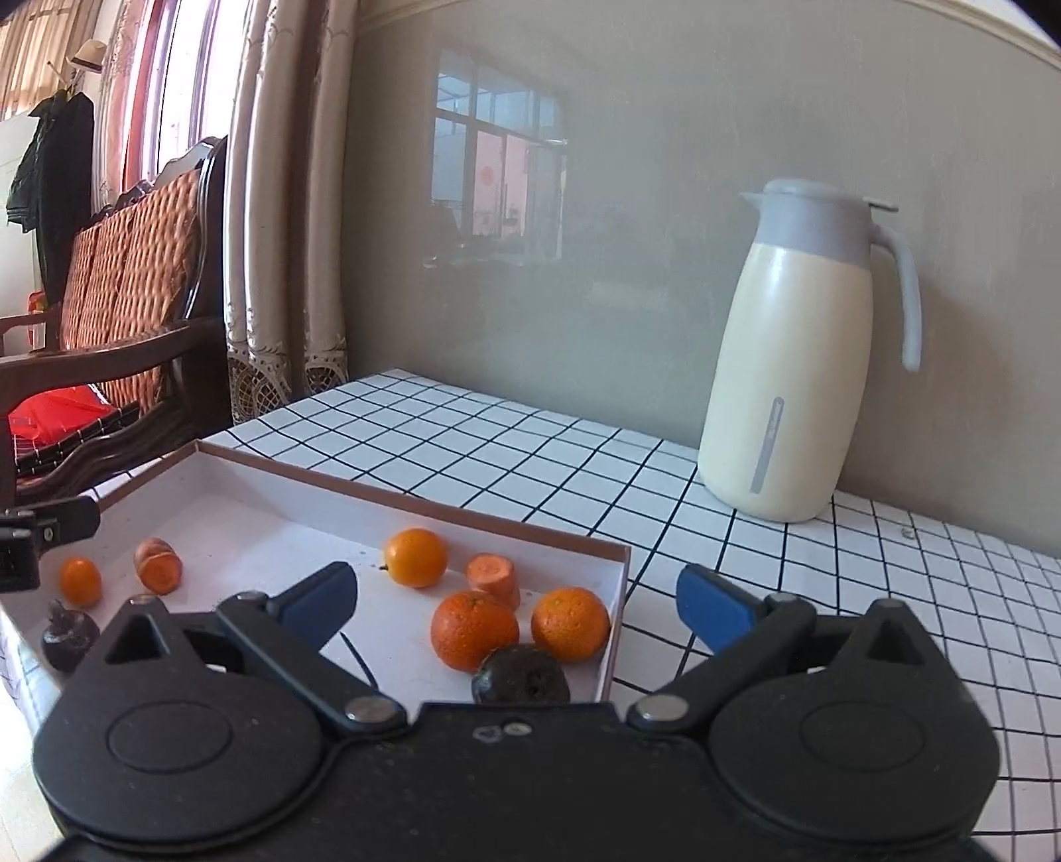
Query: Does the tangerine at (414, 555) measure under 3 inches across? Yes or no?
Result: yes
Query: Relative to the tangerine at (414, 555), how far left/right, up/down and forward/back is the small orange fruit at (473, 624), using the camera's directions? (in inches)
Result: right: 1.5 inches, down: 0.9 inches, back: 2.0 inches
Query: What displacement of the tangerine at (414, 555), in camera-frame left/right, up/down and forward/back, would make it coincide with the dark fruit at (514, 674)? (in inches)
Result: right: 2.2 inches, down: 1.5 inches, back: 2.9 inches
